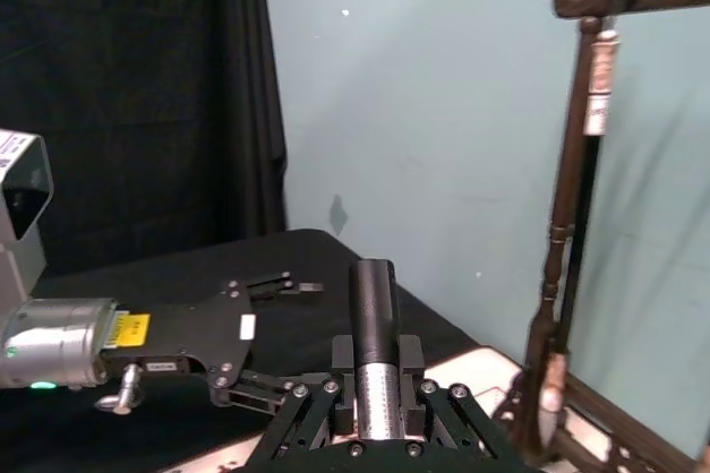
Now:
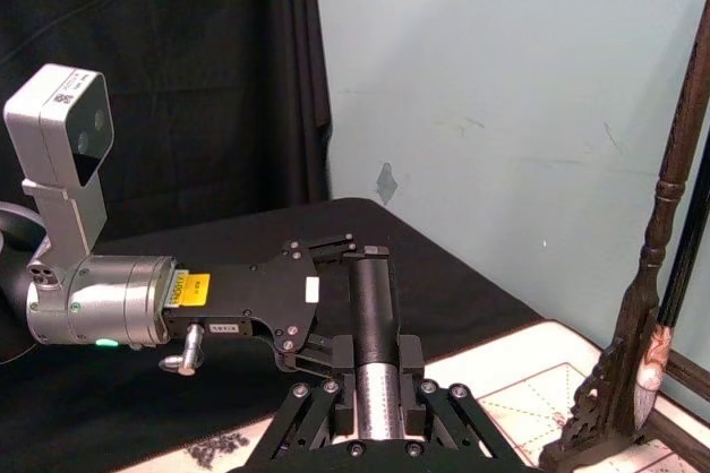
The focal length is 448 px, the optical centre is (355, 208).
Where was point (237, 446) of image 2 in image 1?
out of view
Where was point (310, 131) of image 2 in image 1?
[266, 164]
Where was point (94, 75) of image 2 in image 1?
[32, 138]
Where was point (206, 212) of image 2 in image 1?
[161, 244]
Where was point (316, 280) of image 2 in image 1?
[252, 317]
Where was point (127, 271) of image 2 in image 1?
[65, 314]
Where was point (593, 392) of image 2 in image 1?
[508, 415]
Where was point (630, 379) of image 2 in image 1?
[537, 402]
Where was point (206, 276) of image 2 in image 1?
[146, 317]
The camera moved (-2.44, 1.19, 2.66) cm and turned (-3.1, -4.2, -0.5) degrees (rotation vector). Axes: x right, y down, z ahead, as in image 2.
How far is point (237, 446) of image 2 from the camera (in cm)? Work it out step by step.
Same point in image 1: out of view, so can't triangulate
Estimated depth ≈ 33.6 cm
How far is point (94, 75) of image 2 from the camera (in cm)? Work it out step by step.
Same point in image 1: (32, 138)
Lens distortion: small
With the camera's turn undone = (32, 138) rotated by (3.1, 4.2, 0.5) degrees = (77, 114)
Shift in y = 114 − 75 = 39 px
Pixels from centre = 114 − 208 = -94 px
Depth = (focal length × move down − pixels from centre × move ahead) / shift = (448 × 1.19 − (-94) × 2.66) / 39 = (533.12 − (-250.04)) / 39 = 783.16 / 39 = 20.1 cm
